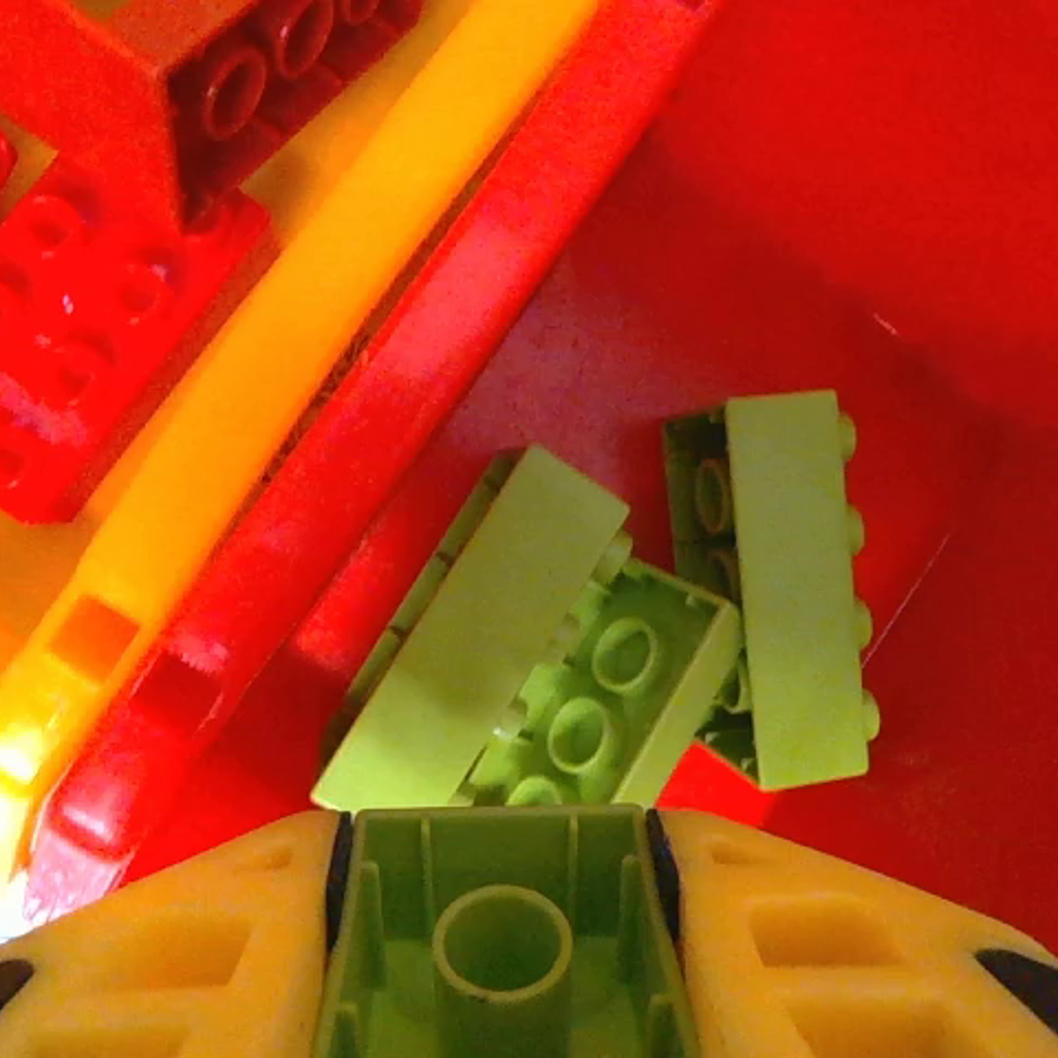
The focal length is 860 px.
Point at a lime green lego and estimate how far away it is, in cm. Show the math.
Position in the image: (505, 935)
Edge pixels: (342, 932), (666, 932)
Size in the image = 666 − 342 = 324 px
Actual size ≈ 2.5 cm
Depth = focal length × actual size ÷ size in the image = 860 × 2.5 ÷ 324 = 6.6 cm
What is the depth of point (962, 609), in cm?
16.0
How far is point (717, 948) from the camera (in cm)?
6.2
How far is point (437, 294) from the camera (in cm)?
8.4
